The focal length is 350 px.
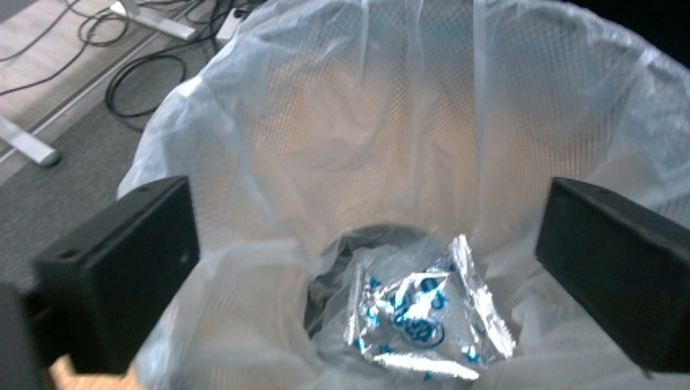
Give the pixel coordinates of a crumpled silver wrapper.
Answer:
(423, 312)

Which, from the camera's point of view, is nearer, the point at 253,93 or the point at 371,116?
the point at 253,93

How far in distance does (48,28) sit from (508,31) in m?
2.264

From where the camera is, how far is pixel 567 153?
209mm

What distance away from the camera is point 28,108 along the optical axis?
1.448m

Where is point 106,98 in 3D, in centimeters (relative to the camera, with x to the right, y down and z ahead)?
(-98.9, -40.3, 145.2)

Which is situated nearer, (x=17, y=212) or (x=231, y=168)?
(x=231, y=168)

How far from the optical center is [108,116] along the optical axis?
140.0 centimetres

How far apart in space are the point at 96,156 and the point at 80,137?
0.140 m

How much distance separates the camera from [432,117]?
0.241 m

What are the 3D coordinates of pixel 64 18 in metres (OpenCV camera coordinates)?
(-1.387, -0.874, 1.732)

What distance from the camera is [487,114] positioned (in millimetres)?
226

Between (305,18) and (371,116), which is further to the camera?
(371,116)

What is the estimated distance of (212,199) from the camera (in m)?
0.175

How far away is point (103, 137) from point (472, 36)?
1.531 metres

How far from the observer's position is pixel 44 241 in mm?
1140

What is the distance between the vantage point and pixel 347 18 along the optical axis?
18.3cm

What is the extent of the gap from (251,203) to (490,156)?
167 millimetres
